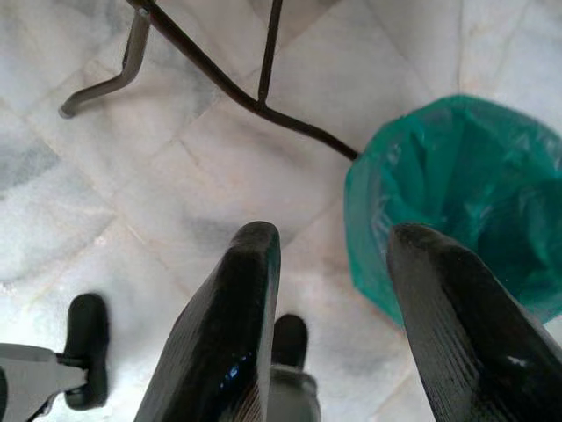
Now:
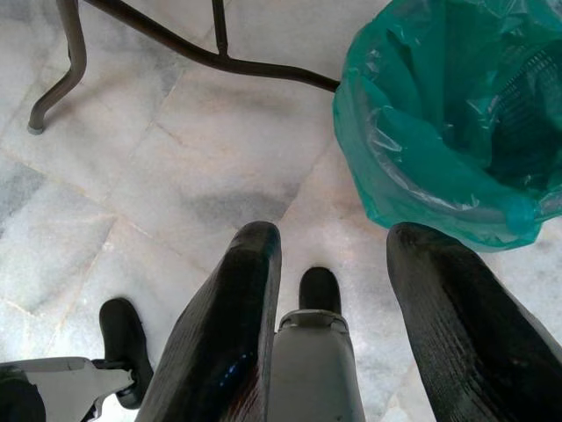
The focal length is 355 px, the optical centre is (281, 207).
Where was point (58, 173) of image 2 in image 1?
[73, 159]
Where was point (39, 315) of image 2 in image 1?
[11, 290]
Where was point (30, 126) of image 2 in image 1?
[62, 109]
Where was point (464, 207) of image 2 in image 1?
hidden
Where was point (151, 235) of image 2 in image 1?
[144, 241]
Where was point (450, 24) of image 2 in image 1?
[465, 139]
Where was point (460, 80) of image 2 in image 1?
[462, 185]
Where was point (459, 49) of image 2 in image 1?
[467, 161]
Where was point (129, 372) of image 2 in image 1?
[85, 371]
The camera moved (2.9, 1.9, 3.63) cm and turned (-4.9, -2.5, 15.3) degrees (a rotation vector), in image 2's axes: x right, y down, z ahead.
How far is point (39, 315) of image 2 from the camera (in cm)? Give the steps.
Match in image 1: (11, 290)
Lens distortion: small
With the camera's turn undone = (11, 290) rotated by (4.9, 2.5, -15.3) degrees = (66, 319)
Parallax in x = 66 - 39 = 27 px
Pixels from centre = 66 - 281 = -215 px
Depth = (focal length × move right - pixels from centre × move ahead) / parallax = (355 × 2.9 - (-215) × 3.63) / 27 = (1029.5 - (-780.45)) / 27 = 1809.95 / 27 = 67.0 cm
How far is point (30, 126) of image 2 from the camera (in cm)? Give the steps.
Match in image 1: (62, 109)
Lens distortion: small
With the camera's turn undone = (62, 109) rotated by (4.9, 2.5, -15.3) degrees = (57, 139)
Parallax in x = 57 - 30 = 27 px
Pixels from centre = 57 - 281 = -224 px
Depth = (focal length × move right - pixels from centre × move ahead) / parallax = (355 × 2.9 - (-224) × 3.63) / 27 = (1029.5 - (-813.12)) / 27 = 1842.62 / 27 = 68.2 cm
